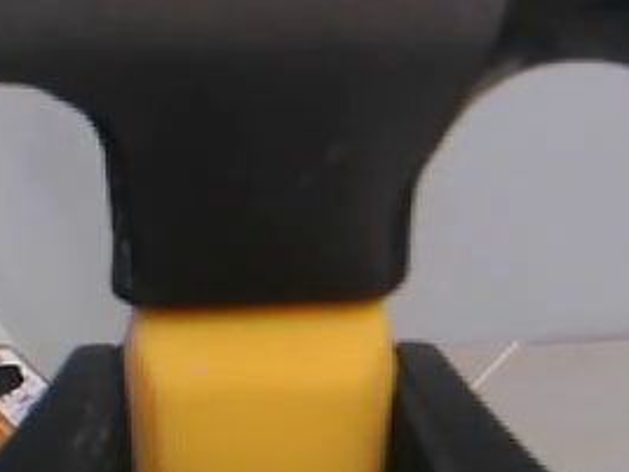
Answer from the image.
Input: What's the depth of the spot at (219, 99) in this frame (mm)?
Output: 87
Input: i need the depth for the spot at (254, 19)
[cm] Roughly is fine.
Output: 8
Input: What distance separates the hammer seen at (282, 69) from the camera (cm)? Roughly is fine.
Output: 9
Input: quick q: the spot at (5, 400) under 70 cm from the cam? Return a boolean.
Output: False
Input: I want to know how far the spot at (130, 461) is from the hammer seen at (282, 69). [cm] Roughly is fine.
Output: 4
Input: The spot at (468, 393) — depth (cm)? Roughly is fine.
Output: 11
